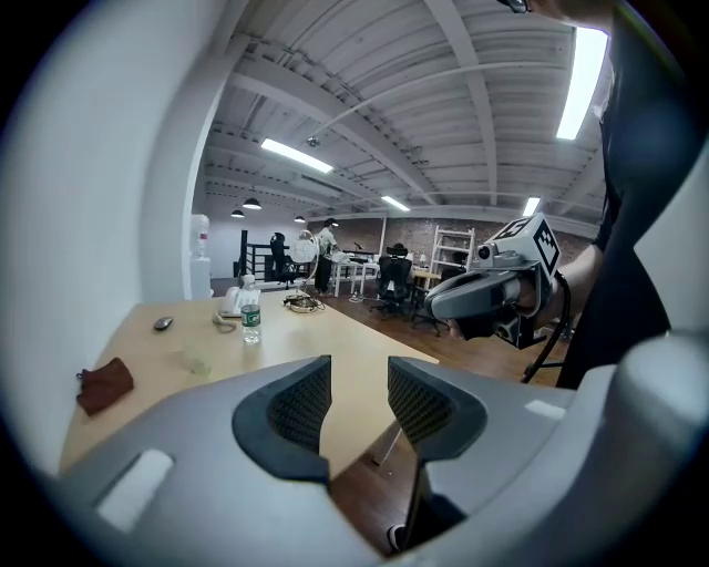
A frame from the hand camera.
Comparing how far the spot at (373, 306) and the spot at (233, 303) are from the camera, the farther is the spot at (373, 306).
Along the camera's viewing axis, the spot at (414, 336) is 223 cm out.
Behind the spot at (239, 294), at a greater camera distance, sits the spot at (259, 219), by 407 cm.
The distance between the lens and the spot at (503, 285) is 14 cm.
